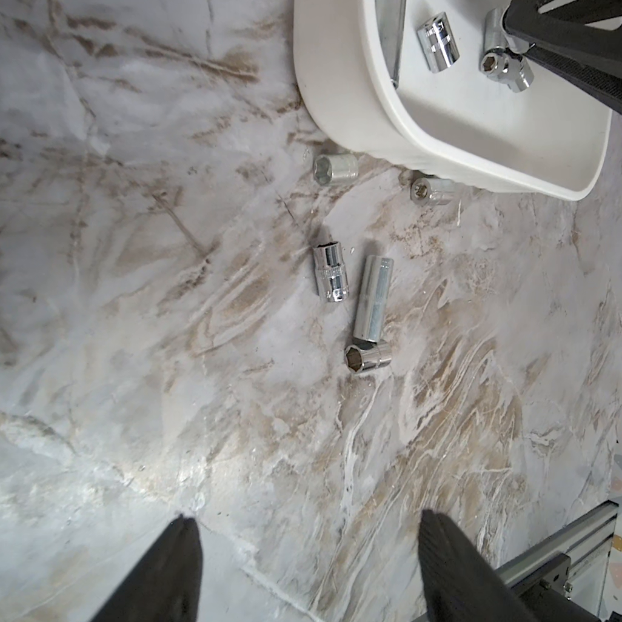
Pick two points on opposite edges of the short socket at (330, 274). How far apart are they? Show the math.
Physical size ≈ 2.9 cm
Opposite edges: (325, 244), (335, 302)
Size in pixels = √((335 − 325)² + (302 − 244)²) = 59 px
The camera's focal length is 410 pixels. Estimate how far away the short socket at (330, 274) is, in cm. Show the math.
Distance from the camera = focal length × physical size ÷ size in pixels = 410 × 2.9 ÷ 59 = 20.2 cm
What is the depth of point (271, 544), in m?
0.229
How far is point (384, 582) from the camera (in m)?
0.297
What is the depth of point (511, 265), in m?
0.354
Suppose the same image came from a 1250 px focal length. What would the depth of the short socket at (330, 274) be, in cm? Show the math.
Distance from the camera = focal length × physical size ÷ size in pixels = 1250 × 2.9 ÷ 59 = 61.4 cm
